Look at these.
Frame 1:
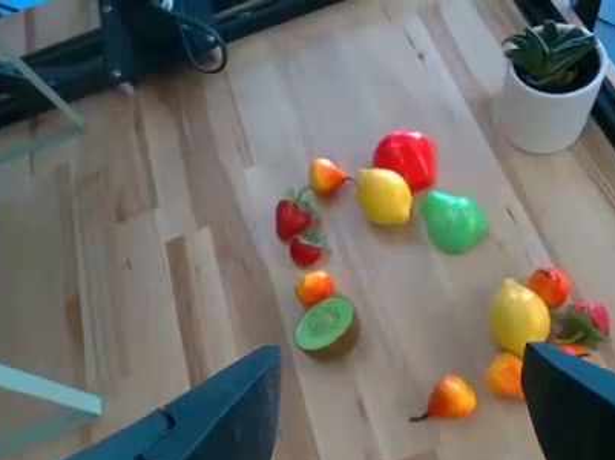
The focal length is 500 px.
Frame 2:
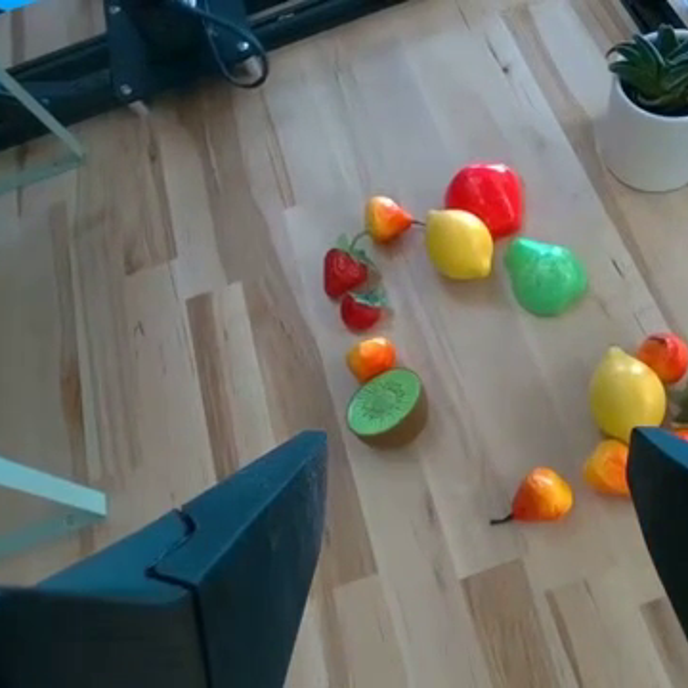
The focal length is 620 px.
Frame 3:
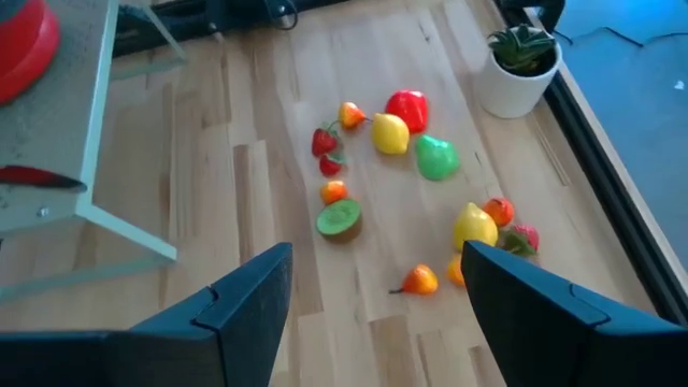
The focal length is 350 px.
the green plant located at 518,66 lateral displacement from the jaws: 17.1 centimeters to the right
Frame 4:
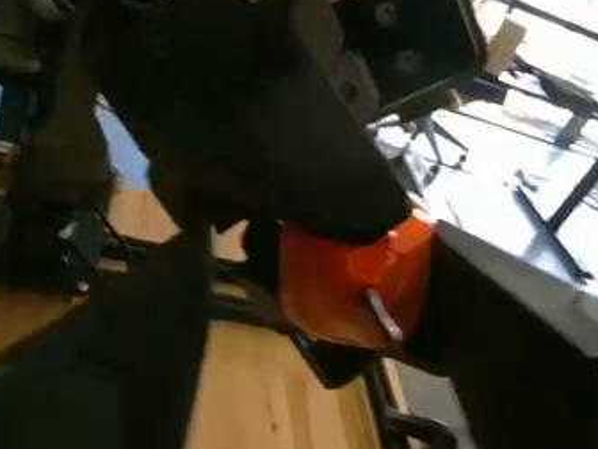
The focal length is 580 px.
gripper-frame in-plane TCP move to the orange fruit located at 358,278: 0.5 centimeters to the right, 0.1 centimeters down
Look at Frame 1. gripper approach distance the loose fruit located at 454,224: 29.9 centimeters
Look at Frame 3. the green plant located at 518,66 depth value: 37.6 centimeters
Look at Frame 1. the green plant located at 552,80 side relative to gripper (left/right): right
